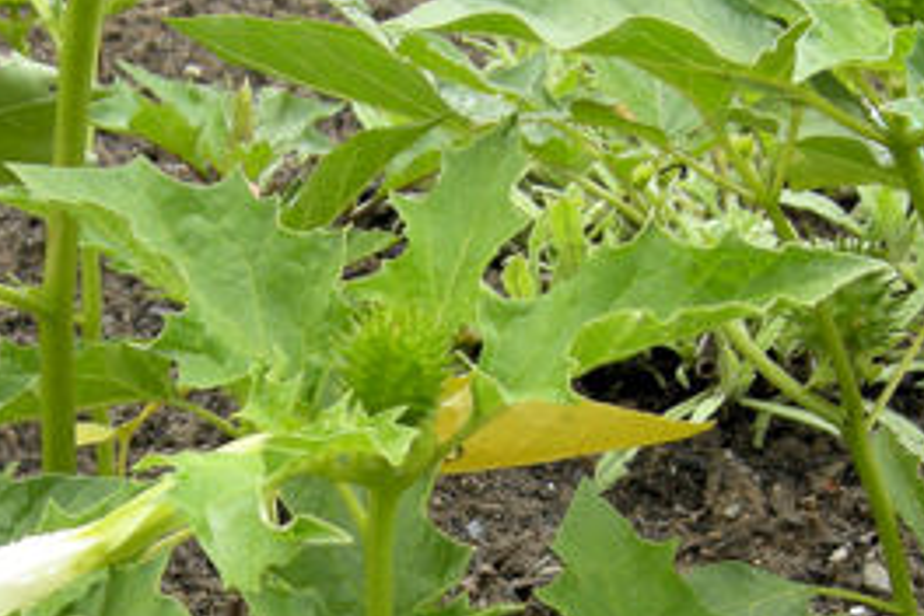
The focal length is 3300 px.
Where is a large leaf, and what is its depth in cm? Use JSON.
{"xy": [645, 306], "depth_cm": 81.2}
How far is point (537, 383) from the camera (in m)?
0.796
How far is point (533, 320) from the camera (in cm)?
81.0
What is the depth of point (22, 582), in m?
0.773
